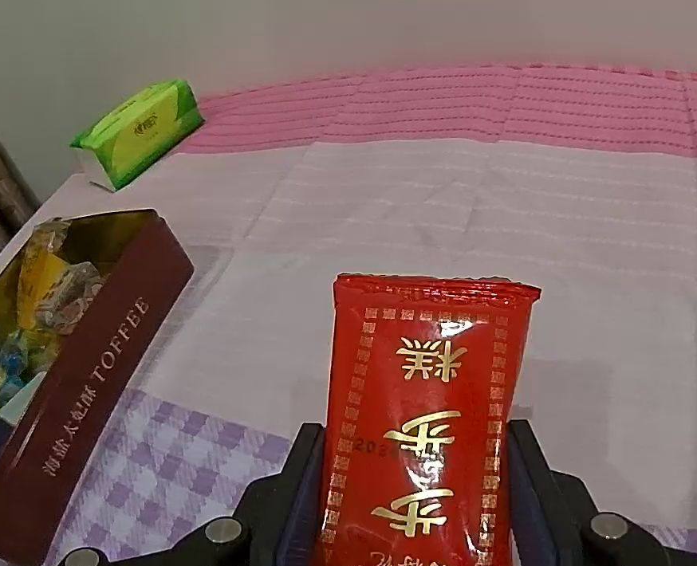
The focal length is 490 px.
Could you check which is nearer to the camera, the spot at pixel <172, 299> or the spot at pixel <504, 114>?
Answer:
The spot at pixel <172, 299>
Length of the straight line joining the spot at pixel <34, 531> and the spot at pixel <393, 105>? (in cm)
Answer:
41.9 centimeters
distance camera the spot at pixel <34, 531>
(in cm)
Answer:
19.7 centimeters
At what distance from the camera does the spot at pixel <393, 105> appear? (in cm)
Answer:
42.2 centimeters
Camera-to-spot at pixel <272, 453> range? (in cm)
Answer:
20.8 centimeters
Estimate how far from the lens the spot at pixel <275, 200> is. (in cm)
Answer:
35.7 centimeters
